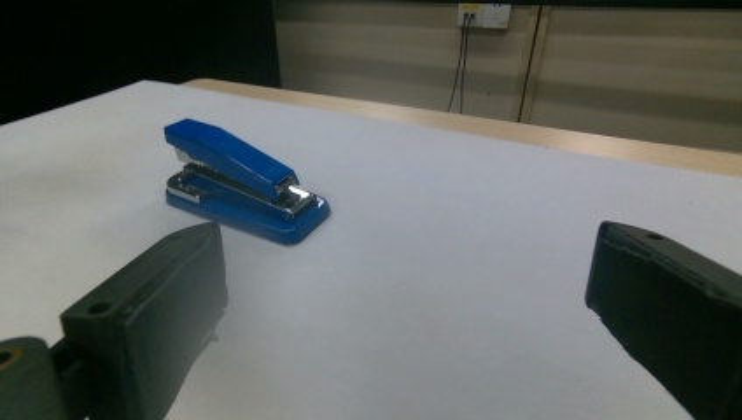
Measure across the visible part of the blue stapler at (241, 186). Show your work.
True size ≈ 5.5 cm
Edges: (228, 224), (255, 150)
Apparent size = √((255 - 228)² + (224 - 150)²) = 79 px
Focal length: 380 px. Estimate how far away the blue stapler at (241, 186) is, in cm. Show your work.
Distance from the camera = focal length × true size / apparent size = 380 × 5.5 / 79 = 26.5 cm
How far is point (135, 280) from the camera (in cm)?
6.5
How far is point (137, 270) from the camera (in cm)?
6.8
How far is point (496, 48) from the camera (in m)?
1.345
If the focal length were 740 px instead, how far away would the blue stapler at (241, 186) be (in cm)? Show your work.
Distance from the camera = focal length × true size / apparent size = 740 × 5.5 / 79 = 51.5 cm
